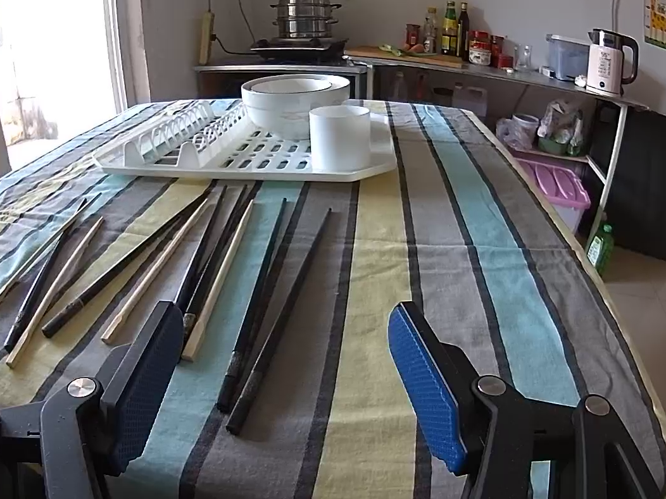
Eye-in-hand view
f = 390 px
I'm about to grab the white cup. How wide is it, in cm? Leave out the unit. 6.4
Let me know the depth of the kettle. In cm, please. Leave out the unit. 95.1
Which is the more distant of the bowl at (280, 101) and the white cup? bowl
